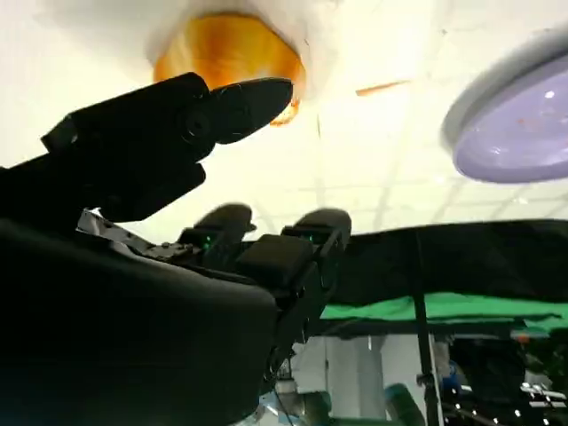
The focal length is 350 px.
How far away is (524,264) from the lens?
81.3cm

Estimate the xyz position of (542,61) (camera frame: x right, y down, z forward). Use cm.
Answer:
(18.4, -11.1, 24.6)

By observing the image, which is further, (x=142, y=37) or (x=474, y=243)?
(x=474, y=243)

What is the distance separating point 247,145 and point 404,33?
18.5 centimetres

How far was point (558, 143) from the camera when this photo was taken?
33.5cm

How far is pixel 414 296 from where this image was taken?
0.809 metres

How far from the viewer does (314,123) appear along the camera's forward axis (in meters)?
0.322

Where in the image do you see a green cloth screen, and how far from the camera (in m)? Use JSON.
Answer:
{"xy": [445, 309], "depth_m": 0.900}

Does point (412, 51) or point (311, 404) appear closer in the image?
point (412, 51)

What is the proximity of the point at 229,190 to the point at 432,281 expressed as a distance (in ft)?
1.908

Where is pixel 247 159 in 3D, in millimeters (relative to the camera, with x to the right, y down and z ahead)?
(-41, -64, 388)

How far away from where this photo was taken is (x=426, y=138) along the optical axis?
34.4 cm

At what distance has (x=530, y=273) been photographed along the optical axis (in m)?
0.804

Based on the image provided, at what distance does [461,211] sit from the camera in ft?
1.730

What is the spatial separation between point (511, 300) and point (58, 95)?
3.024 feet

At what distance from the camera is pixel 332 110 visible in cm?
30.3

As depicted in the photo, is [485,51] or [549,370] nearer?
[485,51]

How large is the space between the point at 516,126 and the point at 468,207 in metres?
0.216
